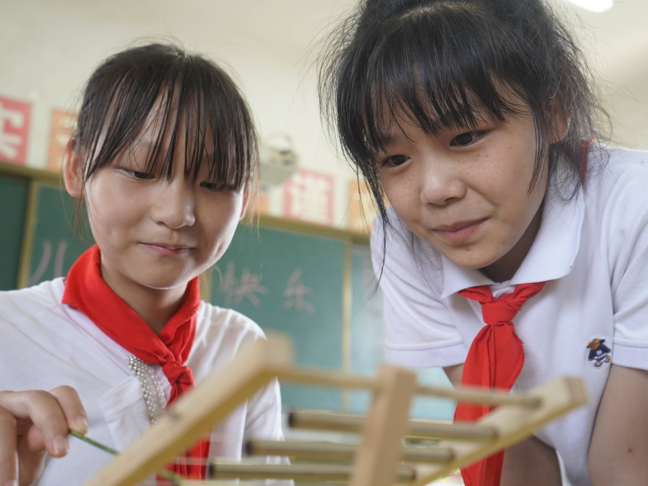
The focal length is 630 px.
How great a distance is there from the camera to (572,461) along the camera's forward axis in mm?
1043

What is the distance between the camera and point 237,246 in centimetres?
347

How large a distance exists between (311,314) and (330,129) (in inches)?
103

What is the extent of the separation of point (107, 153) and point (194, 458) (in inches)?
21.3

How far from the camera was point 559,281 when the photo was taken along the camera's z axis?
1008 mm

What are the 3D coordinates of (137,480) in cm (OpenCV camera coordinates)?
(-12, 16, 41)

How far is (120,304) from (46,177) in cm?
216

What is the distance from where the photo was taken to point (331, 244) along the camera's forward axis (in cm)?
385

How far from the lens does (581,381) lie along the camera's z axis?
389mm

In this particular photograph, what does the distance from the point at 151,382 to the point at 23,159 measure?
2.45m

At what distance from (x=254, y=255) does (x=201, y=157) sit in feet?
8.14

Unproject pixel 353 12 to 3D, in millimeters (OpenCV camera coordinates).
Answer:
(52, -415, 1148)

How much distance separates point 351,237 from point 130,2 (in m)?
1.93

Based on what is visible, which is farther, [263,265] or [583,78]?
[263,265]

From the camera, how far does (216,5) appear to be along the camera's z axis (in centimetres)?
384

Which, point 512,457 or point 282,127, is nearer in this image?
point 512,457

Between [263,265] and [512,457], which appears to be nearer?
[512,457]

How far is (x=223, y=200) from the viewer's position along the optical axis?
3.49 feet

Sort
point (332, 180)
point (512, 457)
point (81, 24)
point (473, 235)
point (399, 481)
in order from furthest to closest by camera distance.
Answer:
1. point (332, 180)
2. point (81, 24)
3. point (512, 457)
4. point (473, 235)
5. point (399, 481)

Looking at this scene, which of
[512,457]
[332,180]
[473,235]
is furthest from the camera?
[332,180]

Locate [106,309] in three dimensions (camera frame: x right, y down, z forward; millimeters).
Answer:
(-385, 118, 1096)

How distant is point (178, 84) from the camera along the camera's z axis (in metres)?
1.08

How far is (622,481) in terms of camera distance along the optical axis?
37.4 inches
